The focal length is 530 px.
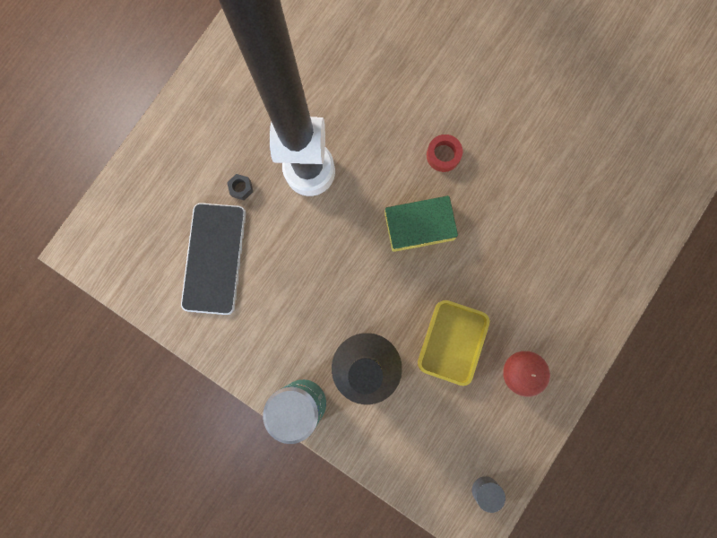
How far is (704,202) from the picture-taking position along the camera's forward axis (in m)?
0.768

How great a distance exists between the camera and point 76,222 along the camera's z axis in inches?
30.99

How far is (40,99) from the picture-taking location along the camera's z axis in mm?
1636

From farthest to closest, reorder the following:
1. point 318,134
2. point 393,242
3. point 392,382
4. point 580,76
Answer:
point 580,76 → point 393,242 → point 318,134 → point 392,382

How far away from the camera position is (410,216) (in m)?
0.745

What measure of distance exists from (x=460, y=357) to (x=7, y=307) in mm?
1429

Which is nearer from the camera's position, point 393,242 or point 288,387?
point 288,387

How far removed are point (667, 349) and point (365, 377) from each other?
1.361m

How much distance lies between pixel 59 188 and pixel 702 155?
1.633 m

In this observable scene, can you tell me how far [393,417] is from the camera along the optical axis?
74.0cm

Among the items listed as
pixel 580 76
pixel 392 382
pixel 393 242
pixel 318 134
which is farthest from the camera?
pixel 580 76

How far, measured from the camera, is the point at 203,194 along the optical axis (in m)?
0.788

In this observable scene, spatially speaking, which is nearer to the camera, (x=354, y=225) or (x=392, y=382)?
(x=392, y=382)

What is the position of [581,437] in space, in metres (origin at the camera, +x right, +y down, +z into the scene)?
(0.619, 0.467, 1.468)

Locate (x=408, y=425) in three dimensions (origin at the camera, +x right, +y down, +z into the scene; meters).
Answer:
(0.070, 0.219, 0.738)

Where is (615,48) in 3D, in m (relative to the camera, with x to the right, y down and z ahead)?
(0.390, -0.334, 0.801)

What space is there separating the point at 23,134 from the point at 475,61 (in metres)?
1.461

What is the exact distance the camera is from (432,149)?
768 millimetres

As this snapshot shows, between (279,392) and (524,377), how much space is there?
0.317 meters

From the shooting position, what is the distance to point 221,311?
0.757 metres

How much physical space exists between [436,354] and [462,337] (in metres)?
0.043

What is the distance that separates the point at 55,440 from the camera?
150.2cm
